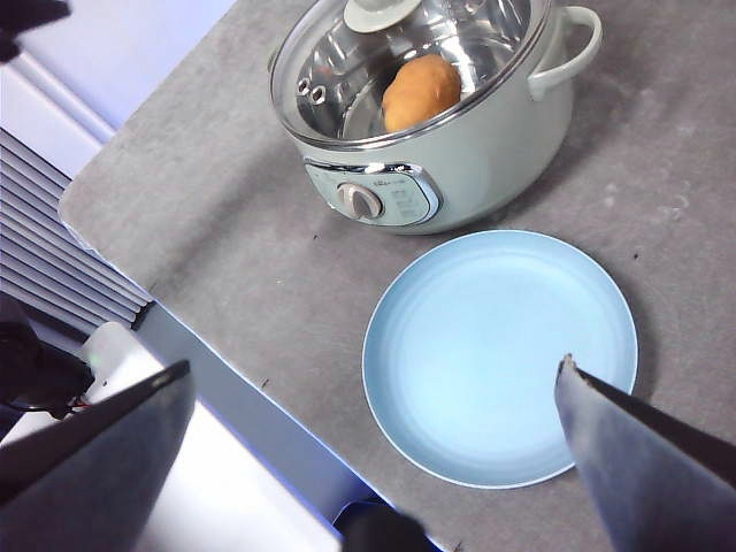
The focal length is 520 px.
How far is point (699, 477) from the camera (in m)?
0.08
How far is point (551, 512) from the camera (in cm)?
33.6
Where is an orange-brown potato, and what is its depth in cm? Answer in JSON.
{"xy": [426, 86], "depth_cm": 42.9}
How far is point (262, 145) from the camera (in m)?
0.66
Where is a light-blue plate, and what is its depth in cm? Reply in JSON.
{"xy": [474, 327], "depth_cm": 41.7}
